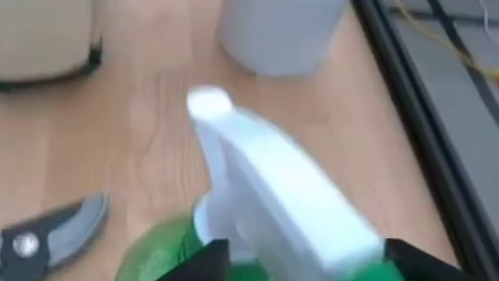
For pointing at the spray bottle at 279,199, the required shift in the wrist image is up.
